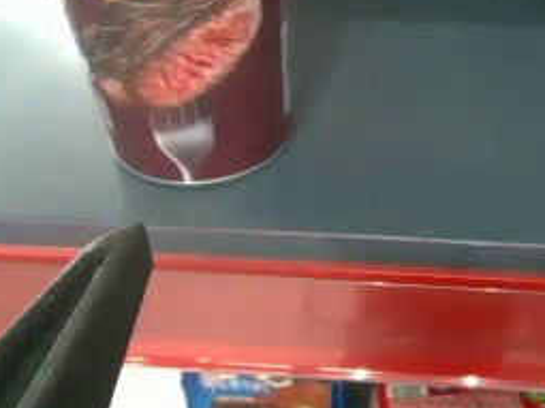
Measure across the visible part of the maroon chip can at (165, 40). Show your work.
Physical size ≈ 5.7 cm
Opposite edges: (79, 44), (281, 36)
Apparent size = √((281 - 79)² + (44 - 36)²) = 202 px
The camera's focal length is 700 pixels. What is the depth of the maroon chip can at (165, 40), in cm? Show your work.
Depth = focal length · physical size / apparent size = 700 · 5.7 / 202 = 19.8 cm
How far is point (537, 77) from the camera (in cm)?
26.4
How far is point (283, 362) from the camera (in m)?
0.219
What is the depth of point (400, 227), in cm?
21.0
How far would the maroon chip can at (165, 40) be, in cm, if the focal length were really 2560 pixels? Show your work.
Depth = focal length · physical size / apparent size = 2560 · 5.7 / 202 = 72.2 cm
